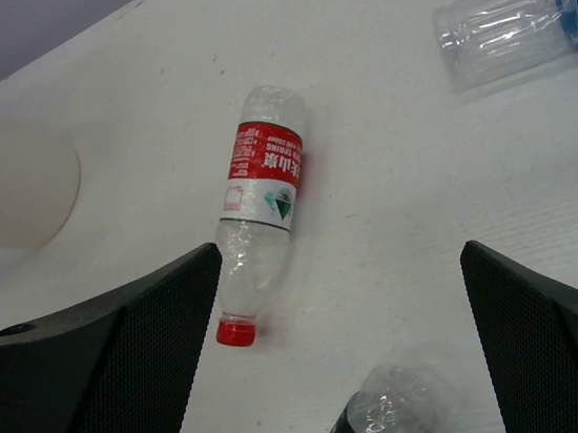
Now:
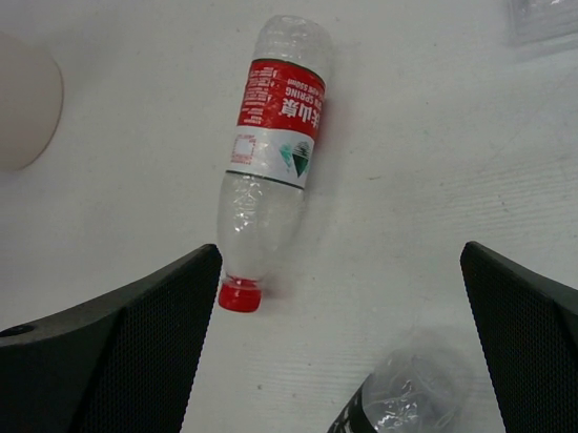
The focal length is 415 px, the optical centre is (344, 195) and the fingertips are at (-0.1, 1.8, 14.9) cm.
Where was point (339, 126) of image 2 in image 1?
[318, 174]
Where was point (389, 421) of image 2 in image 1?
[372, 429]
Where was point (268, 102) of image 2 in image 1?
[252, 157]
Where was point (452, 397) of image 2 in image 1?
[431, 405]
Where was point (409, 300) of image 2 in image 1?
[389, 322]
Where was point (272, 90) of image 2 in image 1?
[255, 147]
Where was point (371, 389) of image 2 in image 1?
[355, 402]
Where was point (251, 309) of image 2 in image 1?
[247, 343]
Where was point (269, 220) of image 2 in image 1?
[259, 259]
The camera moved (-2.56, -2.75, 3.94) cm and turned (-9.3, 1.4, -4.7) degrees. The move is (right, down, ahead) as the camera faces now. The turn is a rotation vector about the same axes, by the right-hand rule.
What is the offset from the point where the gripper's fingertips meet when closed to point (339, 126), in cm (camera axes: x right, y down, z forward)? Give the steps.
Same point in image 1: (318, 174)
Lens distortion: small
With the camera's turn undone = (318, 174) rotated by (9.3, -1.4, 4.7) degrees = (312, 103)
Disparity in x = 312 − 339 = -27 px
Pixels from centre = 312 − 344 = -32 px
Depth = (focal length × move right − pixels from centre × move ahead) / disparity = (415 × (-2.56) − (-32) × 3.94) / (-27) = (-1062.4 − (-126.08)) / (-27) = -936.32 / (-27) = 34.7 cm
Right of the camera = (x − centre x) × depth / focal length = (339 − 344) × 34.7 / 415 = -0.4 cm
Down from the camera = (y − centre y) × depth / focal length = (126 − 195) × 34.7 / 415 = -5.8 cm
From the fingertips = (right, down, depth) − fingertips = (-0.4, -5.8, 34.7) − (-0.1, 1.8, 14.9) = (-0.3, -7.6, 19.8) cm
If I closed now, would that point be between the fingertips? no
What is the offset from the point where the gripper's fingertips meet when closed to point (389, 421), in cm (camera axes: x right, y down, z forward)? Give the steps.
Same point in image 1: (372, 429)
Lens distortion: small
With the camera's turn undone = (372, 429) rotated by (9.3, -1.4, 4.7) degrees = (345, 348)
Disparity in y = 348 − 421 = -73 px
Pixels from centre = 348 − 195 = 153 px
Depth = (focal length × move down − pixels from centre × move ahead) / disparity = (415 × (-2.75) − 153 × 3.94) / (-73) = (-1141.25 − 602.82) / (-73) = -1744.07 / (-73) = 23.9 cm
Right of the camera = (x − centre x) × depth / focal length = (389 − 344) × 23.9 / 415 = 2.6 cm
Down from the camera = (y − centre y) × depth / focal length = (421 − 195) × 23.9 / 415 = 13.0 cm
From the fingertips = (right, down, depth) − fingertips = (2.6, 13.0, 23.9) − (-0.1, 1.8, 14.9) = (2.7, 11.2, 9.0) cm
If I closed now, would that point be between the fingertips? no
